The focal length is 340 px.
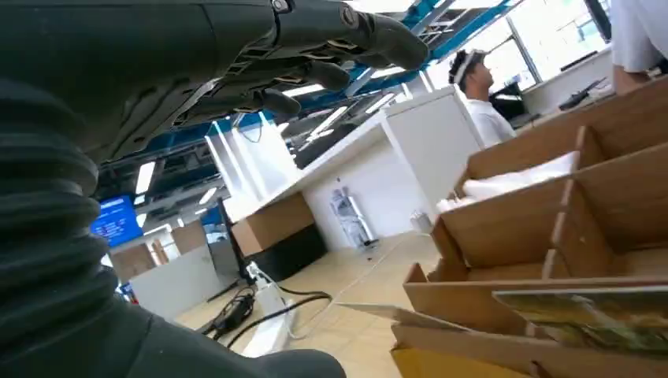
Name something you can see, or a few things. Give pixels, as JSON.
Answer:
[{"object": "card", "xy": [599, 310]}]

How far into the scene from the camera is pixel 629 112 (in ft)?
0.58

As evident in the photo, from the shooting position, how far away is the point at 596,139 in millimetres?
191

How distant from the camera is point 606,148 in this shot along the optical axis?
0.622 feet

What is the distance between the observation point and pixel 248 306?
1.777 ft

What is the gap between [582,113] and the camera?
19.3 cm

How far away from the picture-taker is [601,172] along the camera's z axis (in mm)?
160

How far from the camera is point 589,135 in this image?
0.19 meters

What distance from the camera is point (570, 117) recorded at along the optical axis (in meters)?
0.20
